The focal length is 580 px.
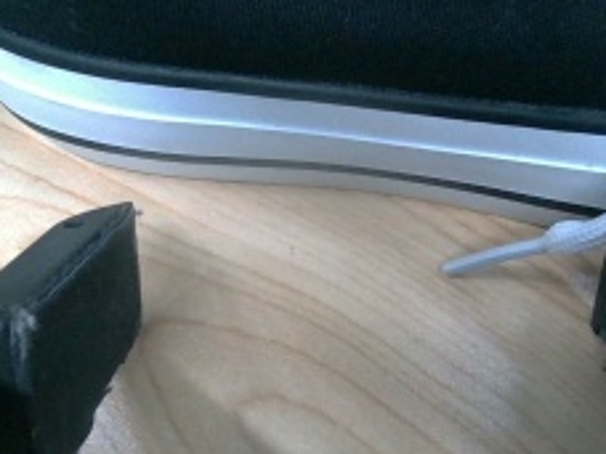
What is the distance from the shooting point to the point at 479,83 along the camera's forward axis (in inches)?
3.12

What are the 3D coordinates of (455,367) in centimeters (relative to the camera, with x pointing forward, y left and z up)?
(9.8, -2.6, -2.4)

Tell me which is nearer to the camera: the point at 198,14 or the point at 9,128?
the point at 198,14

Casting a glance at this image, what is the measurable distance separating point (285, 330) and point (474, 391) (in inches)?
1.31

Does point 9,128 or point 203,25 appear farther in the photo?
point 9,128

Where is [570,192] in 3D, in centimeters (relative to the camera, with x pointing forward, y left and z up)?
(8.1, -3.8, 0.5)

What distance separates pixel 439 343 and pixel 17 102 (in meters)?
0.084

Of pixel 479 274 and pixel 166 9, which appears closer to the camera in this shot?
pixel 166 9

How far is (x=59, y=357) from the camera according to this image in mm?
66

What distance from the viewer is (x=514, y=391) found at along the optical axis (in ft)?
0.314

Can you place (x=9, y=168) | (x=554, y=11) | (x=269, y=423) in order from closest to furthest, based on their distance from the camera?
(x=554, y=11)
(x=269, y=423)
(x=9, y=168)

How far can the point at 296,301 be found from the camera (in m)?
0.104

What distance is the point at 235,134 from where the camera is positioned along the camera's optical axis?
9.0 cm

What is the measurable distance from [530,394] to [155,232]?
72 millimetres

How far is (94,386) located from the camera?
7.5 centimetres

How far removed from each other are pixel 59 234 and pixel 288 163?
3.8 cm

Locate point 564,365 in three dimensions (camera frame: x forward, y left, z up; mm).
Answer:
(98, -44, -23)

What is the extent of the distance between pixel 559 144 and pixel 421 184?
0.084 feet

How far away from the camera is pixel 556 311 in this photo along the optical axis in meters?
0.102

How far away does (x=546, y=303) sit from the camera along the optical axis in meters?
0.103

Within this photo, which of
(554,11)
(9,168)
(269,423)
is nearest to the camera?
(554,11)

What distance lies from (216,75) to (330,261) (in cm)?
4.1

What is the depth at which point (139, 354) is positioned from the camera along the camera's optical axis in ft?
0.327
